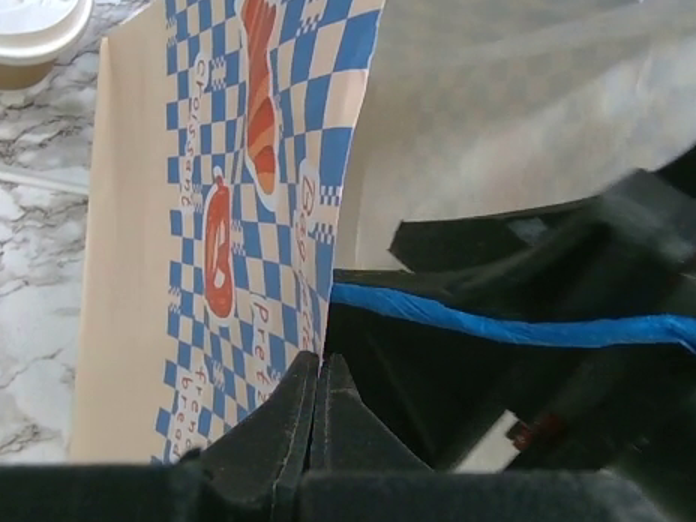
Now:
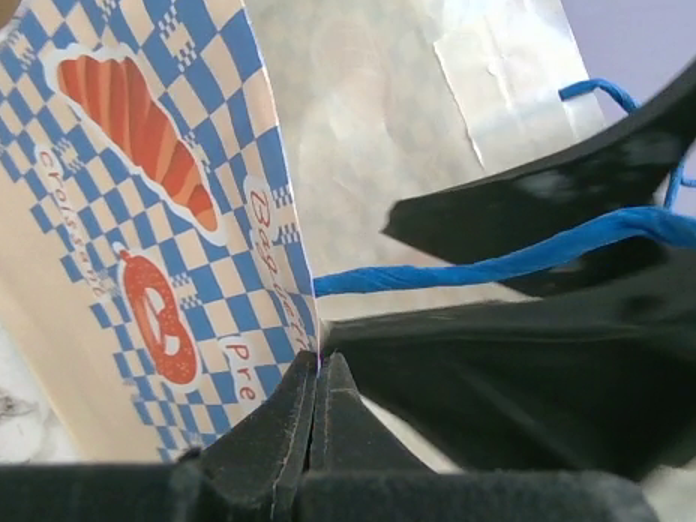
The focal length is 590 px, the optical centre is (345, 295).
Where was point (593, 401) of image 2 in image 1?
moved
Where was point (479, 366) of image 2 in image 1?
moved
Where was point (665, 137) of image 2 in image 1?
moved
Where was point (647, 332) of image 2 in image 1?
moved
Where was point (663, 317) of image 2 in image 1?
moved
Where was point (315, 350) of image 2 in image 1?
on the gripper
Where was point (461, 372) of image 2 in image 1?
moved
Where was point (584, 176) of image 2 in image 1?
moved
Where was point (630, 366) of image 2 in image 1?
moved
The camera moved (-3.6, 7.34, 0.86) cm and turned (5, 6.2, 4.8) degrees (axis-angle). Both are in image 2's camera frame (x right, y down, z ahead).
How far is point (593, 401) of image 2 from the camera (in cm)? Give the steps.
In image 1: it moved, so can't triangulate
Estimated depth ≈ 13.4 cm
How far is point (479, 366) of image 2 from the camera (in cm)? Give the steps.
In image 1: it moved, so can't triangulate
Estimated depth ≈ 14.2 cm
